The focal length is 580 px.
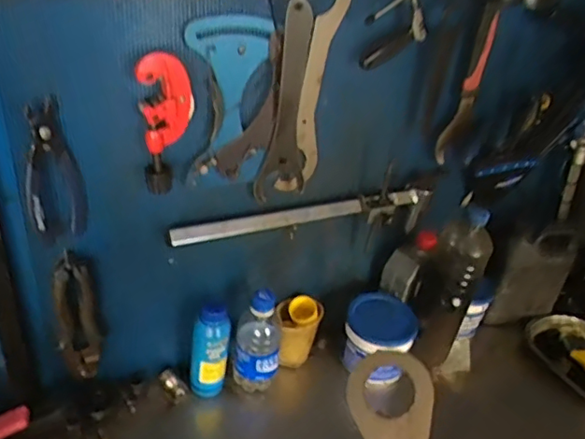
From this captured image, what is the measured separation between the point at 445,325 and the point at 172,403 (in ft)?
1.357

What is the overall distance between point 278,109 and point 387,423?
361 millimetres

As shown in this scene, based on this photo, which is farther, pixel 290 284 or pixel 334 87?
pixel 290 284

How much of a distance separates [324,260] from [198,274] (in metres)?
0.197

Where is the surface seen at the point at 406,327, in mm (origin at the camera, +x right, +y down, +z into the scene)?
(167, 159, 852)

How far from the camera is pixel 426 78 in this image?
776 mm

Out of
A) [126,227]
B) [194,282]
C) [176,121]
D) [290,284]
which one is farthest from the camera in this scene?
[290,284]

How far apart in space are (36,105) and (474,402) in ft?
2.403

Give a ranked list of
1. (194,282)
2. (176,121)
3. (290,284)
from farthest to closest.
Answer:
(290,284)
(194,282)
(176,121)

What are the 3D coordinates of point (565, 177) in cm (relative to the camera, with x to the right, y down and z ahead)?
(46.7, -7.1, 99.0)

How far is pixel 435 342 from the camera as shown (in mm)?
901

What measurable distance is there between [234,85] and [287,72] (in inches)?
2.47

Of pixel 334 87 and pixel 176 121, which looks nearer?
pixel 176 121

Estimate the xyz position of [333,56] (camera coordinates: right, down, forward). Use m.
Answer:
(0.049, -0.195, 0.692)

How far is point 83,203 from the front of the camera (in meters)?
0.626

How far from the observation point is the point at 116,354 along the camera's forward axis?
791mm

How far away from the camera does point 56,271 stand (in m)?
0.645

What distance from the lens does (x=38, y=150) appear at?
1.852 ft

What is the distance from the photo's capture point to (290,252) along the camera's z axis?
0.805m

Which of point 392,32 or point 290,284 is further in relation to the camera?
point 290,284

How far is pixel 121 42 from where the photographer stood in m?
0.566

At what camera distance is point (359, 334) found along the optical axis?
2.721 ft

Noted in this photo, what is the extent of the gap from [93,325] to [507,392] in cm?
61.6
